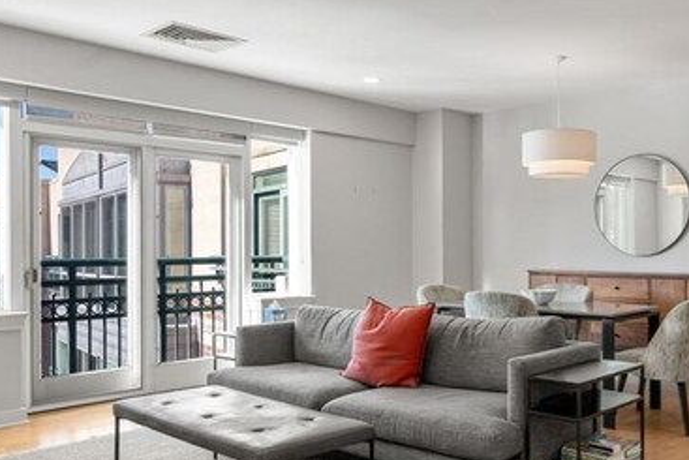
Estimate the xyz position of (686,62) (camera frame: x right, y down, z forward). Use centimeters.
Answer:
(254, -125, 500)

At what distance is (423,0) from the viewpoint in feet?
13.0

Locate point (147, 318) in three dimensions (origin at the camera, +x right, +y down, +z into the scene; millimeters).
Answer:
(-1454, 670, 5469)

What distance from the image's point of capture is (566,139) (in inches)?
179

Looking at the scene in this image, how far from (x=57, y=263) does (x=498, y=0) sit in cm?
347

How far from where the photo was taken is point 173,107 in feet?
18.1

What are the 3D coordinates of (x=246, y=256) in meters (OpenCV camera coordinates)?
(-0.80, 0.23, 6.03)

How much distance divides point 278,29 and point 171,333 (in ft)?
8.42

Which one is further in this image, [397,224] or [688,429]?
[397,224]

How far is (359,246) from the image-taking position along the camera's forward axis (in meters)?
6.72

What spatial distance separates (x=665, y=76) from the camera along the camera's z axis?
213 inches

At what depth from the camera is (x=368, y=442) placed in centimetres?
279

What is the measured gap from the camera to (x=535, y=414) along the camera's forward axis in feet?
8.80

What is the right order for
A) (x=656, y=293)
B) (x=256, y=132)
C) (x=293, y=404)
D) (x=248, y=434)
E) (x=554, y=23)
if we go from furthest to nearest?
1. (x=256, y=132)
2. (x=656, y=293)
3. (x=554, y=23)
4. (x=293, y=404)
5. (x=248, y=434)

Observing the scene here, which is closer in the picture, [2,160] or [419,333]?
[419,333]

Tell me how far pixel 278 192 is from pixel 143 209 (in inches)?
55.1

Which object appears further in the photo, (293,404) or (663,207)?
(663,207)

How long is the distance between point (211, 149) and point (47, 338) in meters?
1.87

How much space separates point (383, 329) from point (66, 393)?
273 centimetres

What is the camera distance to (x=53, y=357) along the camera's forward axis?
5.17 meters

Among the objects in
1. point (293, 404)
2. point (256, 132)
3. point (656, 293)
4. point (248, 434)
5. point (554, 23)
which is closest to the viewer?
point (248, 434)

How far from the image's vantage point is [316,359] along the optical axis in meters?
4.15

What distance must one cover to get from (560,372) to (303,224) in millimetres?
3908
